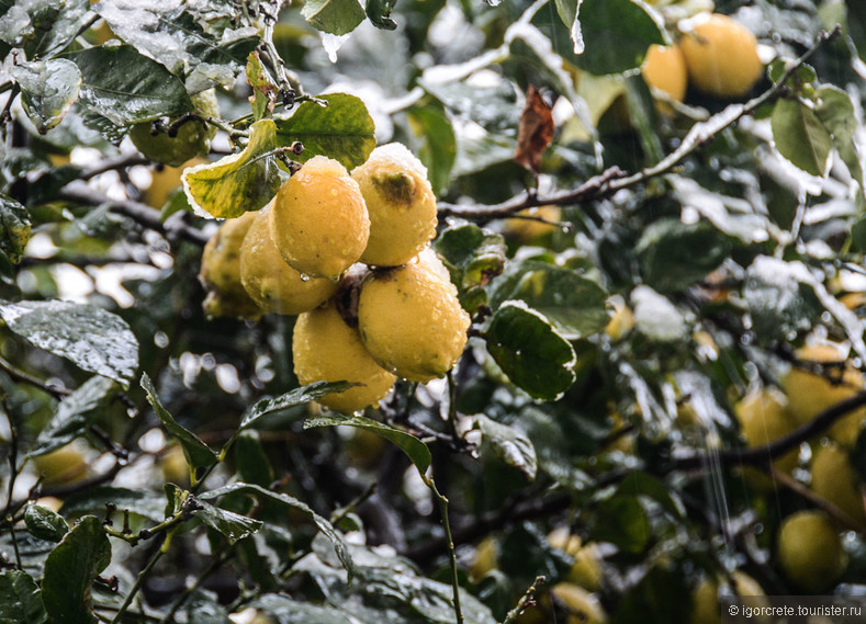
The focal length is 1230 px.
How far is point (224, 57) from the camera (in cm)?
73.4
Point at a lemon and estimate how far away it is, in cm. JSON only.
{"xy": [412, 321], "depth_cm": 72.9}
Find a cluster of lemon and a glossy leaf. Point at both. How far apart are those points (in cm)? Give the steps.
Cluster of lemon: pixel (324, 279), depth ≈ 74.7 cm
Glossy leaf: pixel (128, 86), depth ≈ 72.7 cm
Gap in the image plane ≈ 16.1 cm
Depth gap = 74.7 - 72.7 = 2.0 cm
Distance = sqrt(gap in the image plane^2 + depth gap^2) = sqrt(16.1^2 + 2.0^2) = 16.2 cm
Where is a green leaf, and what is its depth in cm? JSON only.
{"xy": [295, 507], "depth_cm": 72.3}
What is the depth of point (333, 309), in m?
0.779
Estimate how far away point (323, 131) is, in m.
0.718
